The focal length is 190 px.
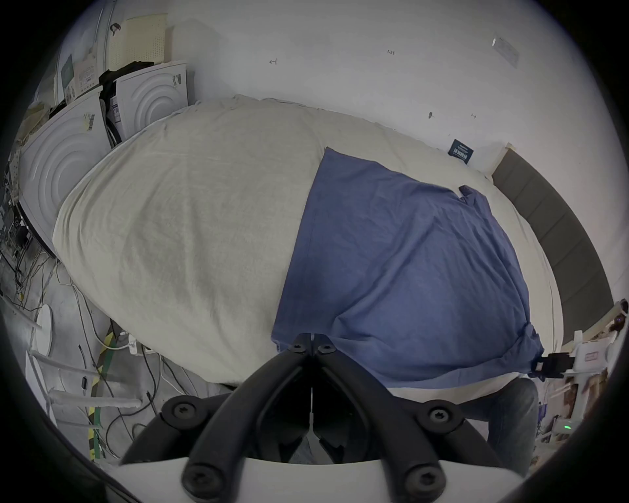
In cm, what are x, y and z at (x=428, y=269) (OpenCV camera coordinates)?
(18.4, 2.7, 26.5)

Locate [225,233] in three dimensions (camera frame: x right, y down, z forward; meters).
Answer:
(-0.124, -0.026, 0.239)

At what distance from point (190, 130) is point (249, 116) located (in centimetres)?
22.8

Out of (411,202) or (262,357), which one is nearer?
(262,357)

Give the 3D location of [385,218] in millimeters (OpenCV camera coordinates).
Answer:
(127, -61, 316)

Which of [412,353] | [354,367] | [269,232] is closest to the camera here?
[354,367]

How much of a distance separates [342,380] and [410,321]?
19.4cm

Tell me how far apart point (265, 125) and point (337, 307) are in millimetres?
571

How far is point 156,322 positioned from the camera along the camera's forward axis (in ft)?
0.52

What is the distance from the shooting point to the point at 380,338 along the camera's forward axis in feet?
0.65

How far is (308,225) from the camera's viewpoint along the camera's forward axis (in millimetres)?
271

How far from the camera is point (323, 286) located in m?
0.22

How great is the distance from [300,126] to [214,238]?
19.37 inches

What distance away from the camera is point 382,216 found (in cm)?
31.7

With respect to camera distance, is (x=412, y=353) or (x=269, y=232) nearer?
(x=412, y=353)

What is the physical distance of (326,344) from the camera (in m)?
0.09

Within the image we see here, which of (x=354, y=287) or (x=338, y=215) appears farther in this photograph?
(x=338, y=215)

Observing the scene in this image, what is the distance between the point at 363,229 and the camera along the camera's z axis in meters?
0.29

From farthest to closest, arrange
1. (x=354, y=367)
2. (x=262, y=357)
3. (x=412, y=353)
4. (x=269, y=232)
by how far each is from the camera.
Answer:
1. (x=269, y=232)
2. (x=412, y=353)
3. (x=262, y=357)
4. (x=354, y=367)

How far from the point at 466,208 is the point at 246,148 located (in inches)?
23.28

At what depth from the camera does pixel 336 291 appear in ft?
0.73

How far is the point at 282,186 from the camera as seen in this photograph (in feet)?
1.03

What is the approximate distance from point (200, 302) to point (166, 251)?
99 mm
